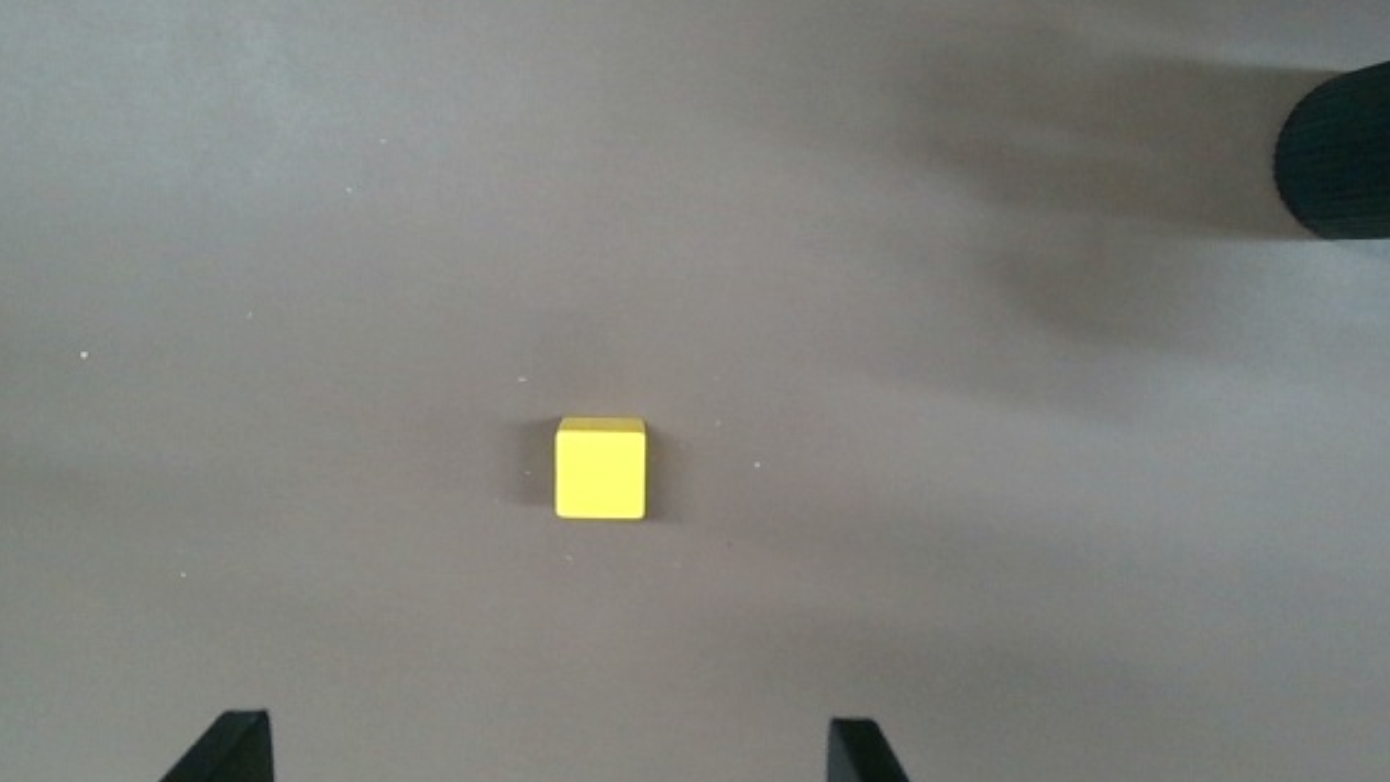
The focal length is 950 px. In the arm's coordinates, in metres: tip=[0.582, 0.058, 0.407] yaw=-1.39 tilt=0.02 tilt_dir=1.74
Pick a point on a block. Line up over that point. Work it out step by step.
Block: pixel (599, 467)
Where the gripper would land: (608, 429)
Error right in the picture ≈ -0.006 m
Error up in the picture ≈ -0.020 m
Picture right, in the arm's axes = (cos(yaw), sin(yaw)) = (cos(-1.39), sin(-1.39)) = (0.180, -0.984)
Picture up, in the arm's axes = (-sin(yaw), cos(yaw)) = (0.984, 0.180)
Move = error right × picture right + error up × picture up = -0.006 × (0.180, -0.984) + (-0.020) × (0.984, 0.180) = (-0.021, 0.002) m
New position = tip + move = (0.582, 0.058) + (-0.021, 0.002) = (0.561, 0.060) m
Length of the move = √((-0.021)² + 0.002²) = 0.021 m
Lined up to begin with (within 0.02 m)? 0.021 ≥ 0.02, so no
